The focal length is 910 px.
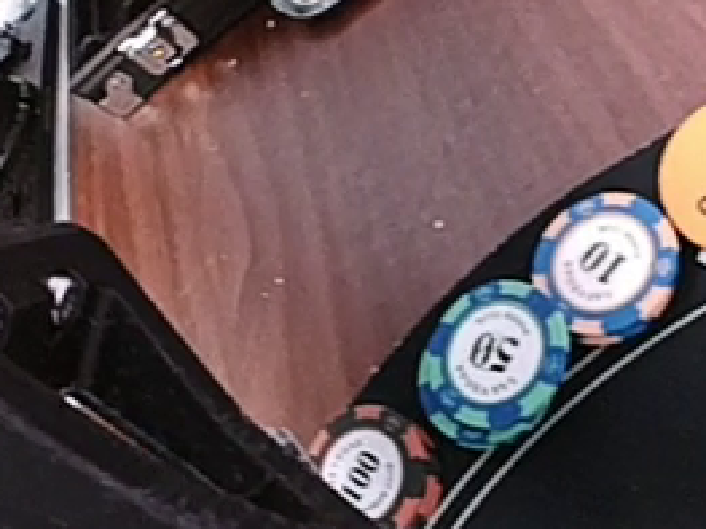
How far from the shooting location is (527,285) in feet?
0.770

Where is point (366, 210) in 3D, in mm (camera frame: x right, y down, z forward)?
(4, -17, 296)

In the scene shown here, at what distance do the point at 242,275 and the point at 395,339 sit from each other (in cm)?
7.4

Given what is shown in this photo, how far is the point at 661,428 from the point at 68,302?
145 millimetres

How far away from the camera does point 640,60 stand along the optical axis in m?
0.258

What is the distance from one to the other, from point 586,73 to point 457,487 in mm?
129

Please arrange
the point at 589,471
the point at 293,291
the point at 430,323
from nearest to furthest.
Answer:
the point at 589,471
the point at 430,323
the point at 293,291

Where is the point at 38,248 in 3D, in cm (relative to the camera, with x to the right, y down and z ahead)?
(-4.5, -0.3, 12.5)

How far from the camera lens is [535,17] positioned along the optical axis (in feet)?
0.944

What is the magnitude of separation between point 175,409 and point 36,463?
0.120 feet

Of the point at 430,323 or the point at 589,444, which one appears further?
the point at 430,323

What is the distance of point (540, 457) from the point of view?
0.224 meters

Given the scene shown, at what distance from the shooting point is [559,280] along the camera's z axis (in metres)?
0.233

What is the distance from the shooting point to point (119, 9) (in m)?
0.404

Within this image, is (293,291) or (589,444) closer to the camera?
(589,444)

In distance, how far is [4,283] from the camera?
11.2 centimetres

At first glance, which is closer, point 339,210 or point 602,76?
point 602,76

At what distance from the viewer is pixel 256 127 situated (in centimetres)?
34.7

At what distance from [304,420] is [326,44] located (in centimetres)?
14.6

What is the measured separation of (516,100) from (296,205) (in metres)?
0.085

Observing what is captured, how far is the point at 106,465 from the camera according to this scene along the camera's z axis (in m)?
0.097

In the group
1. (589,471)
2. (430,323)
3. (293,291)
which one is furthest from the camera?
(293,291)

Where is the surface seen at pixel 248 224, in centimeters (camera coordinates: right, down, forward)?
(-3.8, -1.5, 32.7)
